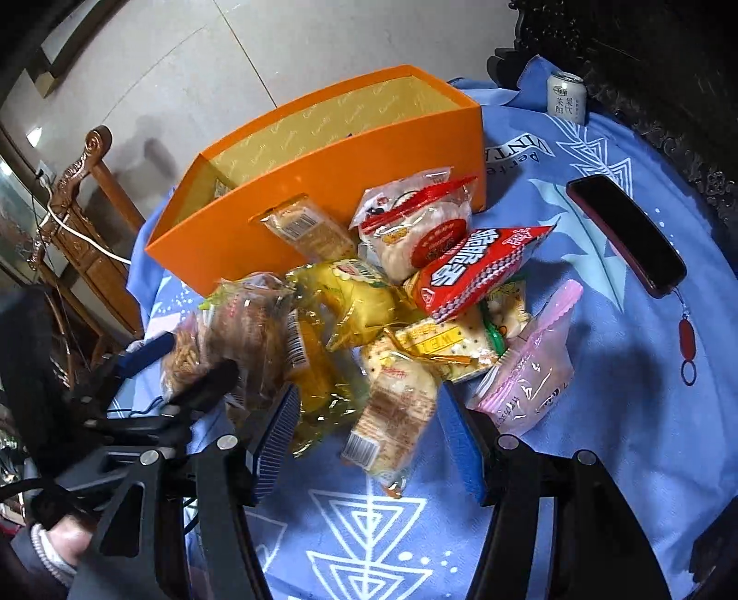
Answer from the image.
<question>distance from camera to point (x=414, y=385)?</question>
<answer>Roughly 15 centimeters</answer>
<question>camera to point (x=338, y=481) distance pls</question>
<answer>Roughly 18 centimeters</answer>
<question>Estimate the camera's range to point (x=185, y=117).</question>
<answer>Roughly 37 centimeters</answer>
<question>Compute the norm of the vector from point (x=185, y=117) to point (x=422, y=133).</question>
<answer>Roughly 52 centimeters</answer>
